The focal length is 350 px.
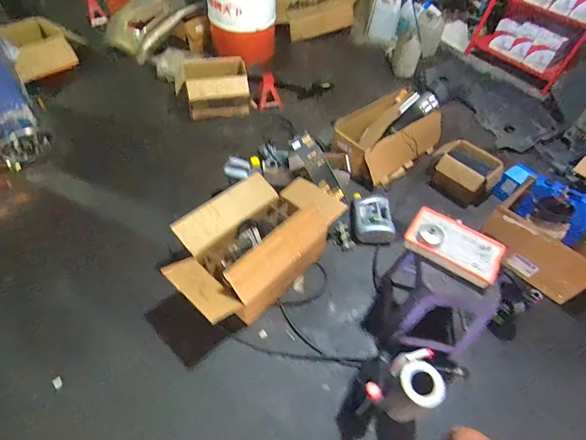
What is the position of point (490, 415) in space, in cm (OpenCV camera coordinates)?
(90.1, 88.9, 158.0)

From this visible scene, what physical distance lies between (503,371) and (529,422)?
25.8cm

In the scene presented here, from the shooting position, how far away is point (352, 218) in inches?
77.57

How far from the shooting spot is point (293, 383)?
1457mm

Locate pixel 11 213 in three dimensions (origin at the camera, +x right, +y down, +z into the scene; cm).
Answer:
(-159.4, -3.6, 196.2)

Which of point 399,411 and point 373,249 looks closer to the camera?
point 399,411

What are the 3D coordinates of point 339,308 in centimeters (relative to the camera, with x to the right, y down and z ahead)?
(22.8, 43.3, 169.5)

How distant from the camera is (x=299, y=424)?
1383mm

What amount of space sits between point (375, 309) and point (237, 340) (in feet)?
2.26

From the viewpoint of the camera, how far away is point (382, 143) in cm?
243.0

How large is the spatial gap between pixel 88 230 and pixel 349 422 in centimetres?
183.6

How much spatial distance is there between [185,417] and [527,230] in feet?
5.97

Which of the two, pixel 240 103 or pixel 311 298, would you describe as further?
pixel 240 103

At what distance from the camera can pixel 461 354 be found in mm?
1502

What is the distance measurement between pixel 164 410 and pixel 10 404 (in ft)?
1.94

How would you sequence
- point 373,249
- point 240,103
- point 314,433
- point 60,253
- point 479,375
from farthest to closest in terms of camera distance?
point 240,103
point 60,253
point 373,249
point 479,375
point 314,433

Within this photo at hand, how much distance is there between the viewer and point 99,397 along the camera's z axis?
4.756 ft

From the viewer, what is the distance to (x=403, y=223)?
2.29m

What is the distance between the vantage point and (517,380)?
1.68 meters

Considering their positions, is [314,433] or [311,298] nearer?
[314,433]

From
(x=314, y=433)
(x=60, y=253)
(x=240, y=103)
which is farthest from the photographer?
(x=240, y=103)

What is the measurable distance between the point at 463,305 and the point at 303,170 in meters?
1.05

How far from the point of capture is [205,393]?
1.47 m
